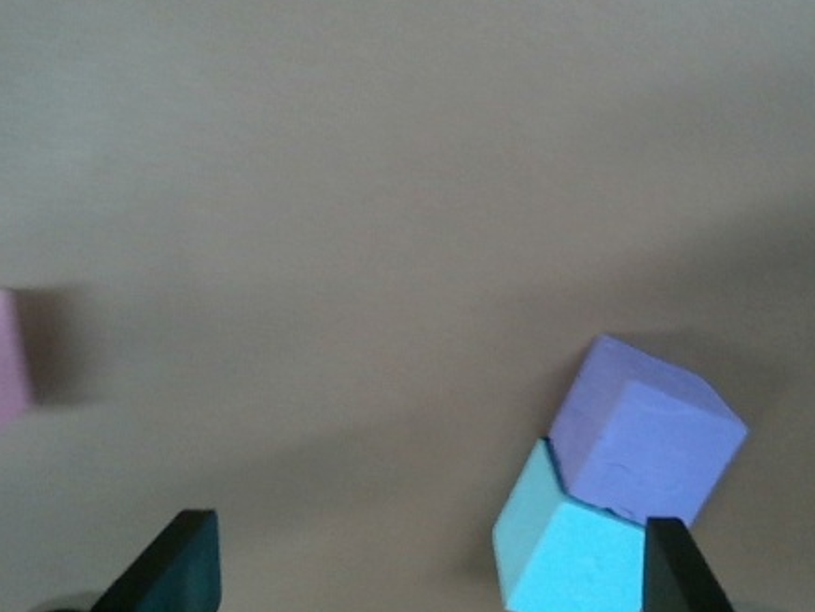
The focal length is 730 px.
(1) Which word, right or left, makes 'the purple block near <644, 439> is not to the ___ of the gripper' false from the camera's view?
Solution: Right
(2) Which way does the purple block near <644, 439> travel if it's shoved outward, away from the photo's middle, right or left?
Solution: Right
